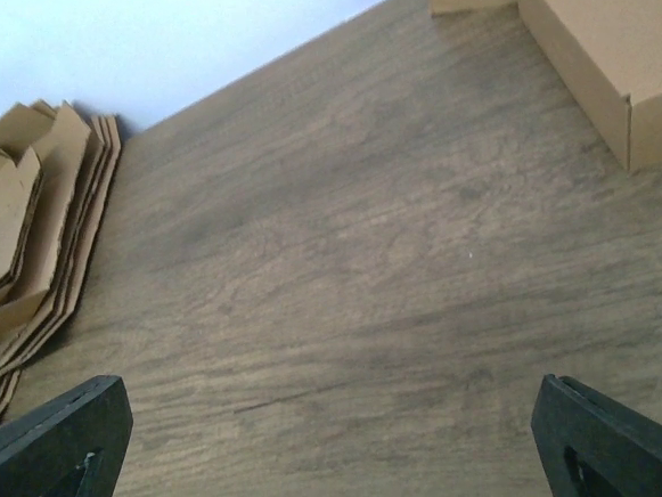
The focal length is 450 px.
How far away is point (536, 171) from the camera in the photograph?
26.4 centimetres

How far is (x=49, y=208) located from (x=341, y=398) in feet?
1.380

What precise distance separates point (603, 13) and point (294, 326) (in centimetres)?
24.8

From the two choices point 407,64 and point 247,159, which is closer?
point 407,64

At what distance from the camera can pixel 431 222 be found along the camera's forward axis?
0.279 metres

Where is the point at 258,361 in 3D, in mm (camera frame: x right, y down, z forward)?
(-46, 72, 281)

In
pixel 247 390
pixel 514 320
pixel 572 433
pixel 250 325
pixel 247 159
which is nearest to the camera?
pixel 572 433

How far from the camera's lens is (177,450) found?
10.72 inches

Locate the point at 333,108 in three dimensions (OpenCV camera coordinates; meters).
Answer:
(0.002, -0.126, 0.399)

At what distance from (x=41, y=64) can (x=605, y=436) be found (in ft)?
2.139

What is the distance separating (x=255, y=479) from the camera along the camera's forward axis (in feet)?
0.782

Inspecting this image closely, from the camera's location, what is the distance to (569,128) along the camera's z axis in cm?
27.0

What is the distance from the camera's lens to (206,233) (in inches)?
15.12

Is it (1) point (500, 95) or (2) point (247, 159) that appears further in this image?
(2) point (247, 159)

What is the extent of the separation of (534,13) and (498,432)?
268 mm

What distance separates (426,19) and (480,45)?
0.081 metres

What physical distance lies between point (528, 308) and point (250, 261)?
0.648 feet

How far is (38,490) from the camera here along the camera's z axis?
0.234ft

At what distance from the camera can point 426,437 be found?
0.693 ft

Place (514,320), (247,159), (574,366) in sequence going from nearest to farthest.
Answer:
(574,366), (514,320), (247,159)

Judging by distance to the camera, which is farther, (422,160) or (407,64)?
(407,64)

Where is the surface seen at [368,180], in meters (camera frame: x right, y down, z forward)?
(0.027, -0.050, 0.326)

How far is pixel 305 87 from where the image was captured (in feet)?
1.454
